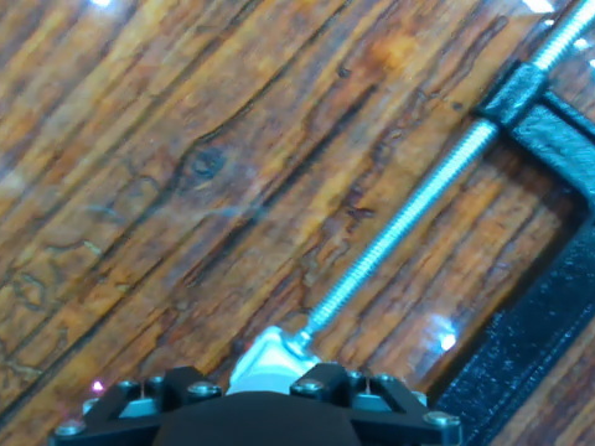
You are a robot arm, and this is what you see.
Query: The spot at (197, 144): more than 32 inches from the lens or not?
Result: Nope.
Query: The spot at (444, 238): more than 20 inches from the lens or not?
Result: Nope.
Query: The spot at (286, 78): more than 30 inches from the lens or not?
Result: Nope.
